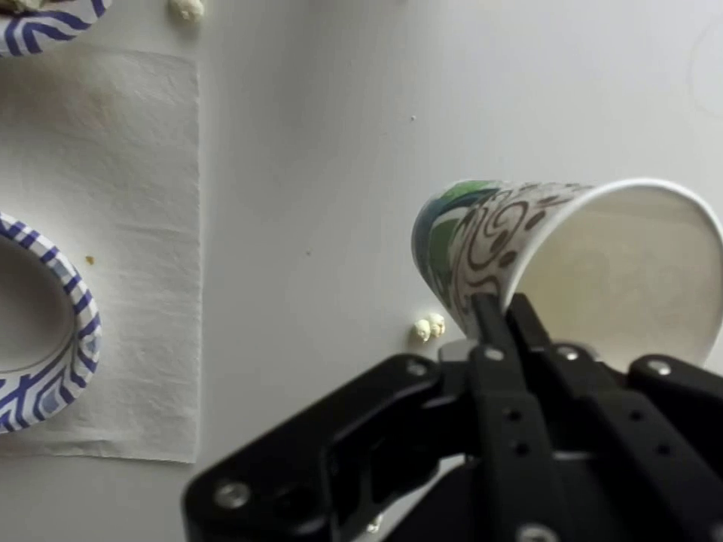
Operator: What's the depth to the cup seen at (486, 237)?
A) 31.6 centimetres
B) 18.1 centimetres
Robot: B
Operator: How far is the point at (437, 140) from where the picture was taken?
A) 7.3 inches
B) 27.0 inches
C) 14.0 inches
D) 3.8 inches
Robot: C
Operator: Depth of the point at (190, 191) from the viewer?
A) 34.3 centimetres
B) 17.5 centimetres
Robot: A
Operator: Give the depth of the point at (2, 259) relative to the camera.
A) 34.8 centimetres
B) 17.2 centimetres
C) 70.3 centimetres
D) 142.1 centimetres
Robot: A
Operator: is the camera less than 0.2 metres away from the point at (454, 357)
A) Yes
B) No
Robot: A
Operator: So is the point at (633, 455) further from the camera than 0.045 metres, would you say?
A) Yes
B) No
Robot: A
